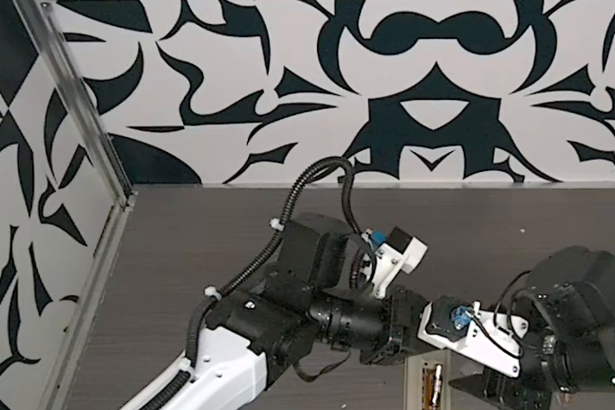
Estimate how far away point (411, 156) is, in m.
1.229
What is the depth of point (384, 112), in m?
1.157
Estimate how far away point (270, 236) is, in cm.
62.5
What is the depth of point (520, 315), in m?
0.581
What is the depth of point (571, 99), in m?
1.147
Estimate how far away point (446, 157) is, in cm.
123.0
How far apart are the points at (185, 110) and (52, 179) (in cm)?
24.3
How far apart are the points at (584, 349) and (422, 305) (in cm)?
21.6
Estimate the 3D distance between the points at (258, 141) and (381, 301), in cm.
62.1
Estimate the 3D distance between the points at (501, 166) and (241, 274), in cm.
72.5
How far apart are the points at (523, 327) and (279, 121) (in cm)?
73.8
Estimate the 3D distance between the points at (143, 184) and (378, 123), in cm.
48.0
